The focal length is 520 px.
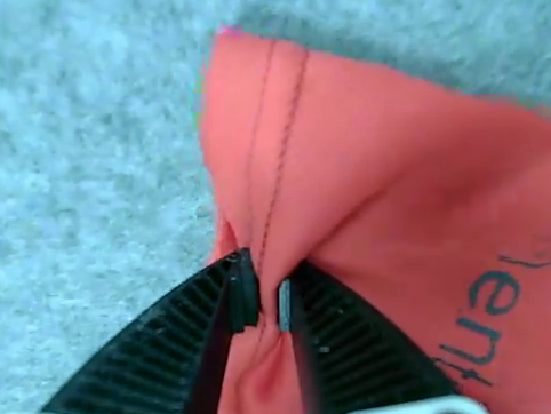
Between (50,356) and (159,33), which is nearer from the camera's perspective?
(159,33)

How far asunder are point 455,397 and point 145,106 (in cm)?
8.1

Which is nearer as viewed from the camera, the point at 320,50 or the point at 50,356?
the point at 320,50

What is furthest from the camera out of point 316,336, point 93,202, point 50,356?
point 50,356

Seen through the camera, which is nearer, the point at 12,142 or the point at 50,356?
the point at 12,142

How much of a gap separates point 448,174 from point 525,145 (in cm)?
1.7

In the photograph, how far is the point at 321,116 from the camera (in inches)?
4.17

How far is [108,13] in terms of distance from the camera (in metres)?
0.102

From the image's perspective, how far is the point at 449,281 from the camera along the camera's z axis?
0.127 m

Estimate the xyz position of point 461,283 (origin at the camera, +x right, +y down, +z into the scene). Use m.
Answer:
(0.045, 0.018, 0.127)

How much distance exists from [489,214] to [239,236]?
0.190 feet

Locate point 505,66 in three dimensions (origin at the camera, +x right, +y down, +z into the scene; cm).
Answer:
(4.7, -2.9, 10.5)

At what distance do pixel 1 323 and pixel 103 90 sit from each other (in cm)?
7.4

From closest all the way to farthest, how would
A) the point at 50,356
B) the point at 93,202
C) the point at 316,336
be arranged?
the point at 316,336 → the point at 93,202 → the point at 50,356

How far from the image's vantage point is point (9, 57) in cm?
10.7

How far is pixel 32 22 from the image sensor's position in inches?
4.07

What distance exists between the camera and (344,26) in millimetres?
102

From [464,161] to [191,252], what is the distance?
0.221 ft

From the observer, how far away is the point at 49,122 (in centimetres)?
11.4

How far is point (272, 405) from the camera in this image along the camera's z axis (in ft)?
0.465

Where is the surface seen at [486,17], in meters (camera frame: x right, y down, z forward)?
(0.042, -0.037, 0.101)

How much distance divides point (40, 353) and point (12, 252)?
0.034 m

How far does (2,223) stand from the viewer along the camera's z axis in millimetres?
126
